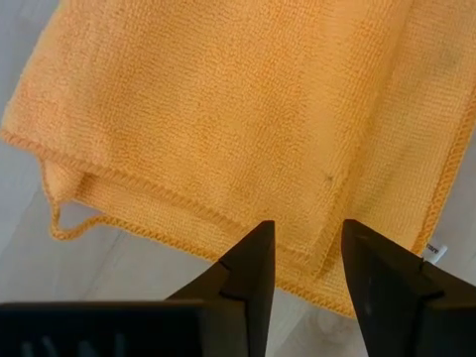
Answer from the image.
Input: Where does the orange towel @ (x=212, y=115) sit relative to the end effector, in its frame, along all three axes?
Output: Left by 3.8 centimeters, up by 3.4 centimeters, forward by 4.6 centimeters
Input: How would you describe where the small white tag is, relative to the fingers, on all three gripper axes?
Output: Right by 6.1 centimeters, down by 2.2 centimeters, forward by 2.7 centimeters
